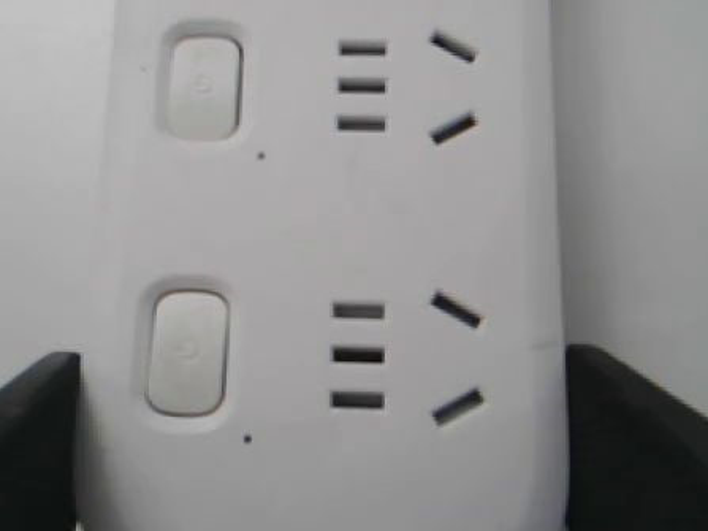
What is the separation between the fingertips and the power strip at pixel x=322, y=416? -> 2 centimeters.
